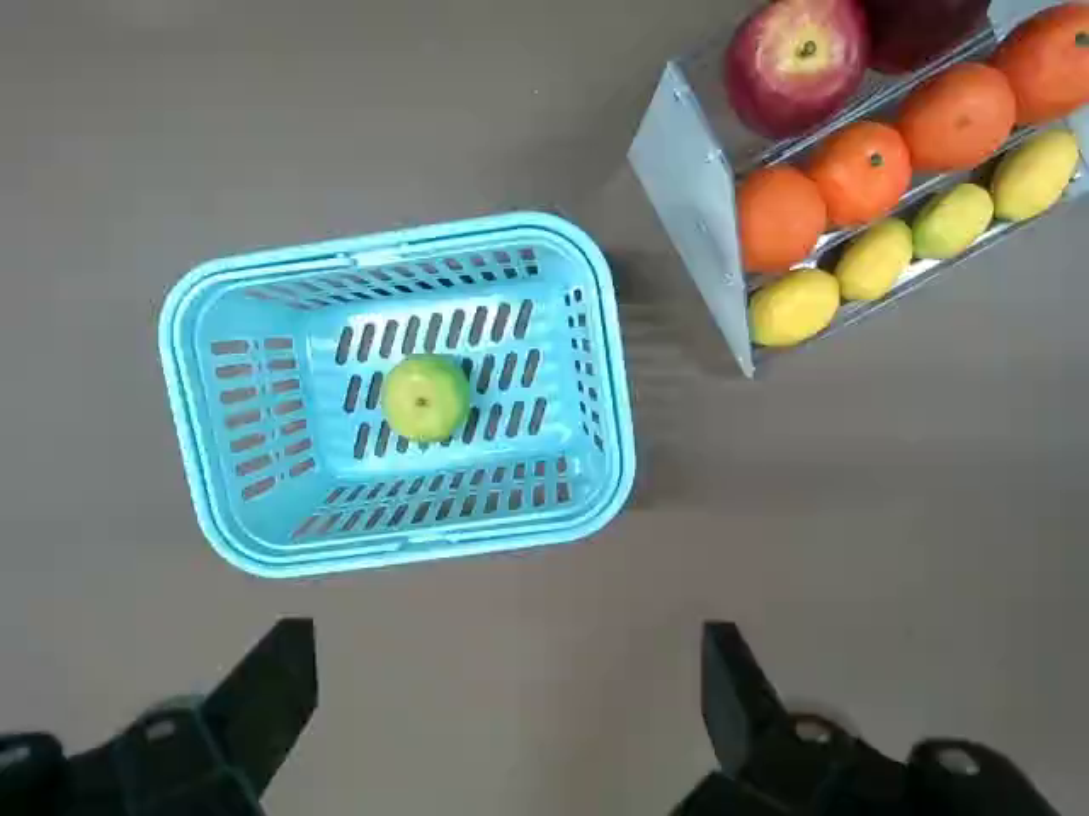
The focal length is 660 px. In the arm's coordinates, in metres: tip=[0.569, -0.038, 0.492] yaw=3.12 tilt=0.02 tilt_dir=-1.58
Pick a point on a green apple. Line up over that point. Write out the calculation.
Green apple: at (426, 400)
Spot straight below the gripper: (547, 416)
Offset right in the image: about -0.104 m
Offset up in the image: about 0.021 m
Image right, in the arm's axes = (cos(yaw), sin(yaw)) = (cos(3.12), sin(3.12)) = (-1.000, 0.022)
Image up, in the arm's axes = (-sin(yaw), cos(yaw)) = (-0.022, -1.000)
Move = offset right * image right + offset up * image up = -0.104 * (-1.000, 0.022) + 0.021 * (-0.022, -1.000) = (0.104, -0.023) m
New position = tip + move = (0.569, -0.038) + (0.104, -0.023) = (0.673, -0.061) m
Distance to move = sqrt(0.104^2 + (-0.023)^2) = 0.107 m
Lined up before moving (within 0.02 m)? 0.107 >= 0.02, so no
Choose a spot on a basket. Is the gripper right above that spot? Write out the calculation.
Basket: at (222, 456)
Spot straight below the gripper: (547, 416)
Offset right in the image: about -0.243 m
Offset up in the image: about -0.013 m
Image right, in the arm's axes = (cos(yaw), sin(yaw)) = (cos(3.12), sin(3.12)) = (-1.000, 0.022)
Image up, in the arm's axes = (-sin(yaw), cos(yaw)) = (-0.022, -1.000)
Move = offset right * image right + offset up * image up = -0.243 * (-1.000, 0.022) + (-0.013) * (-0.022, -1.000) = (0.243, 0.008) m
New position = tip + move = (0.569, -0.038) + (0.243, 0.008) = (0.812, -0.030) m
Distance to move = sqrt(0.243^2 + 0.008^2) = 0.243 m
Lined up (within 0.02 m)? 0.243 >= 0.02, so no
